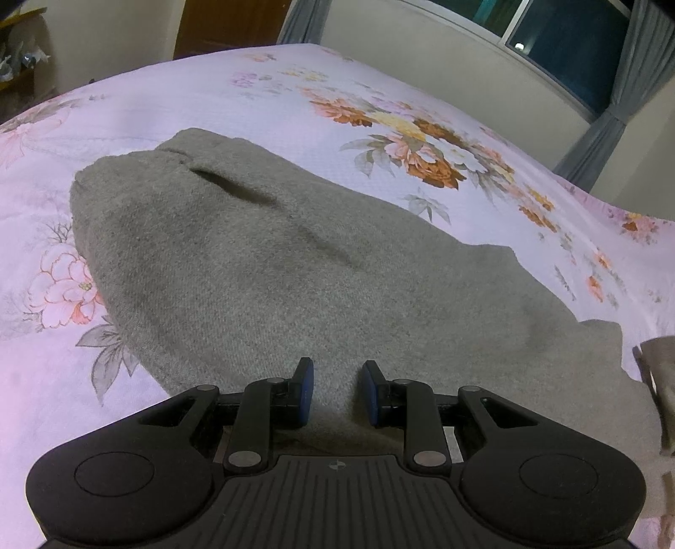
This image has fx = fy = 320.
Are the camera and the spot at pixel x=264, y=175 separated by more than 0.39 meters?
No.

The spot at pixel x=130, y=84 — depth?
0.308 meters.

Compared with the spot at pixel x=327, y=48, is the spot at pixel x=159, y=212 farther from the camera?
No.

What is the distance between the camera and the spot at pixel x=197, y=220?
0.156 meters.

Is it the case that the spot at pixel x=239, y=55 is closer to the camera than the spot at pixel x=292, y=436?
No.

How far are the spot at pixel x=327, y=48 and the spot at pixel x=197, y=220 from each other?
1.166 meters.

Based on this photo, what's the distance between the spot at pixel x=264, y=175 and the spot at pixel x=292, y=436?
0.148 meters.

